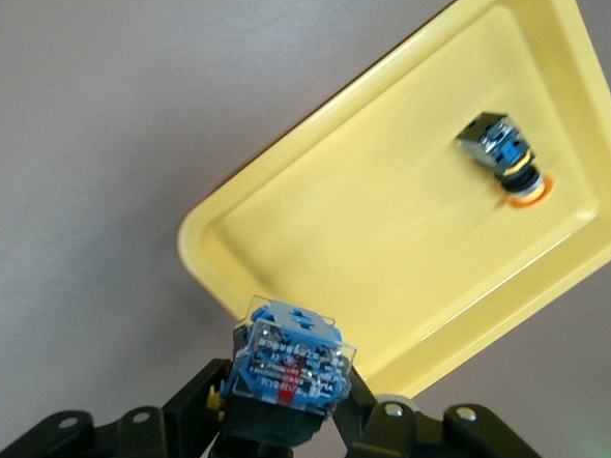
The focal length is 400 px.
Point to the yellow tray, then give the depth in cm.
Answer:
(366, 235), 34.0 cm

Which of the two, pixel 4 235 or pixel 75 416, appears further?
pixel 4 235

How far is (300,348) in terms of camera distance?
12.5 cm

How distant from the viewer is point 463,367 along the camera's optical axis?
1.334 feet

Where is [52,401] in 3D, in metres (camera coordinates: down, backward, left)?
(0.153, -0.354, 0.225)

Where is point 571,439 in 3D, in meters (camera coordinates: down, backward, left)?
(0.248, -0.468, -0.312)

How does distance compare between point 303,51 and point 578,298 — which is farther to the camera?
point 578,298

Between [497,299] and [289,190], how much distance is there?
0.222m

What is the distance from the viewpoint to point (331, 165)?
1.035 feet

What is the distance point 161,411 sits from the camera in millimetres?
110

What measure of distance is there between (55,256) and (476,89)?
354 mm

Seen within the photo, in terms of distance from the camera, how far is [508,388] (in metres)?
0.425

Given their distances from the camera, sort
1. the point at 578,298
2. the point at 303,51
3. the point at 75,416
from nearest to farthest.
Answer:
1. the point at 75,416
2. the point at 303,51
3. the point at 578,298

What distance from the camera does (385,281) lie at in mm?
359

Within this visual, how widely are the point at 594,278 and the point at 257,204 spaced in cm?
33.8

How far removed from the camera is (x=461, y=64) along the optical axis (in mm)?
302

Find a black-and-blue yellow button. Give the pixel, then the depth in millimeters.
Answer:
(288, 358), 123 millimeters

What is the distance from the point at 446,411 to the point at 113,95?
0.280 m

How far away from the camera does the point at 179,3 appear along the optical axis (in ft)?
0.864
